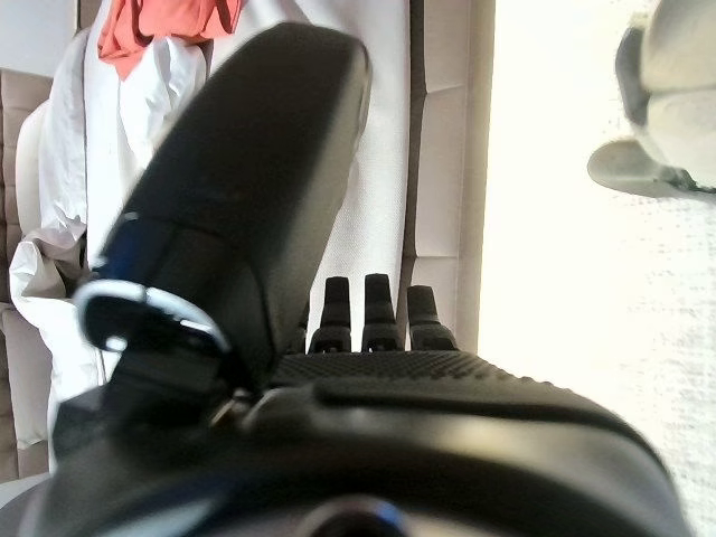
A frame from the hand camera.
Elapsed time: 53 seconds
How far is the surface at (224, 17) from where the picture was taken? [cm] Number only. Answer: 40.7
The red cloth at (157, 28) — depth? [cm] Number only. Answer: 42.6
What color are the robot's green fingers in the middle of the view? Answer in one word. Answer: Black
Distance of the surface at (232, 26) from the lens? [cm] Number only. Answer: 41.1
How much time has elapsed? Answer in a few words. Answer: 53 seconds
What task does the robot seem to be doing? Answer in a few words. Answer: Possibly tidying a bed
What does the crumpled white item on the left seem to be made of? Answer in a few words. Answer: Fabric
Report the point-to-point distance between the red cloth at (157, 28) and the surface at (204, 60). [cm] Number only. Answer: 6.7
